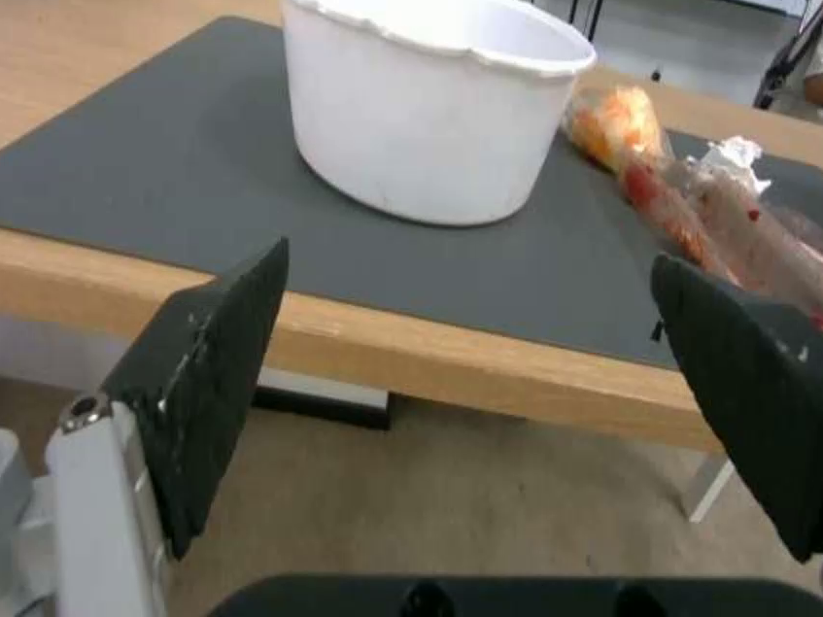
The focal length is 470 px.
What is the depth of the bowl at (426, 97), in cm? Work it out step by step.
Real size: about 18.1 cm
Opposite edges: (285, 50), (552, 139)
Size in the image = sqrt((552 - 285)^2 + (139 - 50)^2) = 281 px
Distance = focal length * real size / size in the image = 470 * 18.1 / 281 = 30.3 cm
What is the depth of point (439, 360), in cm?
23.8
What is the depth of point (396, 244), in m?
0.299
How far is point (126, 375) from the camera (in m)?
0.080
